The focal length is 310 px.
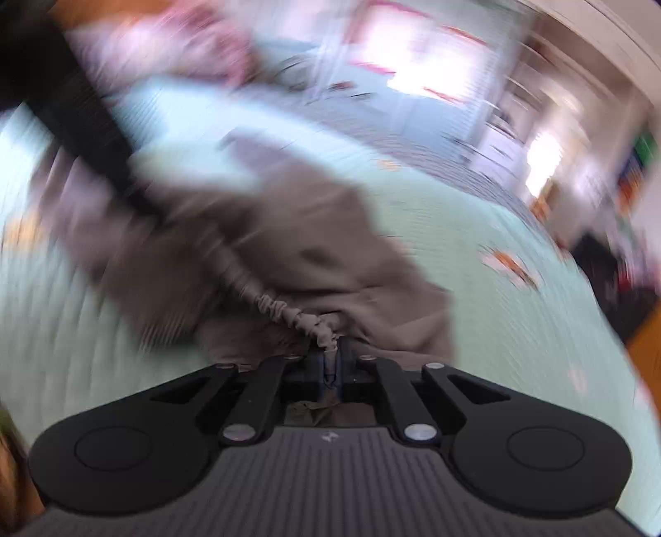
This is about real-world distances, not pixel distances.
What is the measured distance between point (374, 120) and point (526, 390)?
2408 mm

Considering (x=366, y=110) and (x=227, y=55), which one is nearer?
(x=227, y=55)

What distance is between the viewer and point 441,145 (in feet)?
7.23

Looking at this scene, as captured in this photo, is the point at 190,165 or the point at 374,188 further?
the point at 374,188

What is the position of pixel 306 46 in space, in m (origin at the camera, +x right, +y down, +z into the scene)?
(-0.223, -1.868, 2.081)

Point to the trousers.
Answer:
[330,231]

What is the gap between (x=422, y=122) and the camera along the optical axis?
215.9 cm

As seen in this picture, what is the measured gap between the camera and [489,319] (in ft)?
1.07

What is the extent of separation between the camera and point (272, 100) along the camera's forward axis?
3.842 ft

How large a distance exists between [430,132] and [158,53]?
2.00 meters

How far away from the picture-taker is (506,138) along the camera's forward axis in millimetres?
1963

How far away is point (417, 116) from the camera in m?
2.15

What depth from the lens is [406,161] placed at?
3.124 feet

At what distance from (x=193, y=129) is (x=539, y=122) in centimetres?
303.7

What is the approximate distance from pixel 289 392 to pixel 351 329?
7.4cm

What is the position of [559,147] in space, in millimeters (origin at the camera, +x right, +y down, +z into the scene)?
(2256, -1219, 2270)

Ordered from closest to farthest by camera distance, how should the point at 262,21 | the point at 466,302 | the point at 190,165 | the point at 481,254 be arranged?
the point at 466,302, the point at 190,165, the point at 481,254, the point at 262,21

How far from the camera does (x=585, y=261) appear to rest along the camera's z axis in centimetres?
131.1
